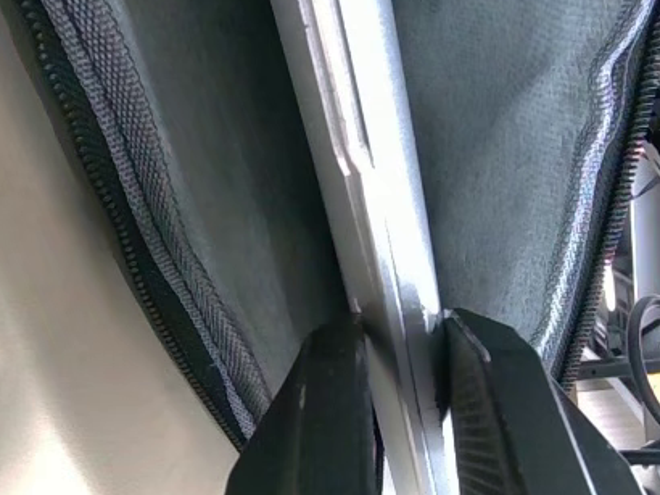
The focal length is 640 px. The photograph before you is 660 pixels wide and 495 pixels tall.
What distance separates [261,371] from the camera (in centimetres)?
10.4

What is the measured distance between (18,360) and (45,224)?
0.022 meters

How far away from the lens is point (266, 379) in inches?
4.12

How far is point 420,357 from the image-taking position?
0.293ft

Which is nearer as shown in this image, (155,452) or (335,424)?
(335,424)

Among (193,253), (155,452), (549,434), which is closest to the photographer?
(549,434)

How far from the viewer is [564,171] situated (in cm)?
9.4

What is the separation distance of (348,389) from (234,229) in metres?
0.033

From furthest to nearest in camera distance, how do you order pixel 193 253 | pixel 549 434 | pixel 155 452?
1. pixel 155 452
2. pixel 193 253
3. pixel 549 434

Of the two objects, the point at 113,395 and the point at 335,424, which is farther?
the point at 113,395

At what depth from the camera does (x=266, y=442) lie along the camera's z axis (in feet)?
0.222

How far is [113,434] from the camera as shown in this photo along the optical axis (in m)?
0.117

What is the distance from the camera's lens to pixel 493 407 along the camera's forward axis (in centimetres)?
6.9

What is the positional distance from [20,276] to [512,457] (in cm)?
7.6

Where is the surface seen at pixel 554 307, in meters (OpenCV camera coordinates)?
(0.038, 0.010, 0.105)

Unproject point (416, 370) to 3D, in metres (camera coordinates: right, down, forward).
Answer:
(0.012, 0.017, 0.089)

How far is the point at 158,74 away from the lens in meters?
0.080

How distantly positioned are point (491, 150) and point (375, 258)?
0.030 m

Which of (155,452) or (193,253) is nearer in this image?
(193,253)

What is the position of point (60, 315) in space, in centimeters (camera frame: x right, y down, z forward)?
(-4.4, 1.1, 10.5)

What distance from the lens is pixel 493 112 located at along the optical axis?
95 millimetres

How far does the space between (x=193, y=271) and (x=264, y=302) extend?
1.3 centimetres

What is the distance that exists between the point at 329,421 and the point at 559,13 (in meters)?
0.062
